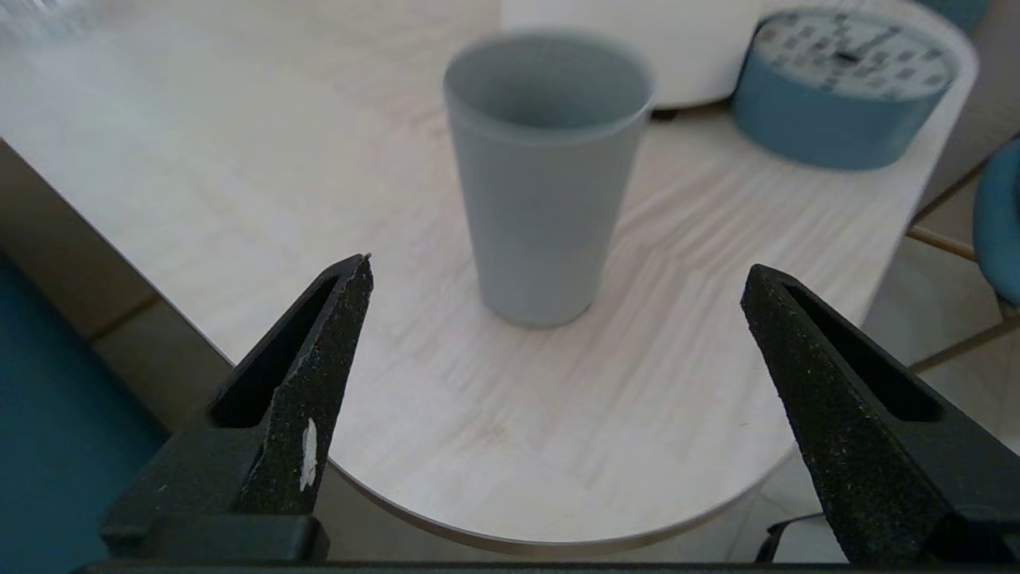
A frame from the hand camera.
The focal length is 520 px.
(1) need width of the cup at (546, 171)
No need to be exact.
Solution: about 7 centimetres
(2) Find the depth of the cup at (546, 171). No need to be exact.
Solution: about 19 centimetres
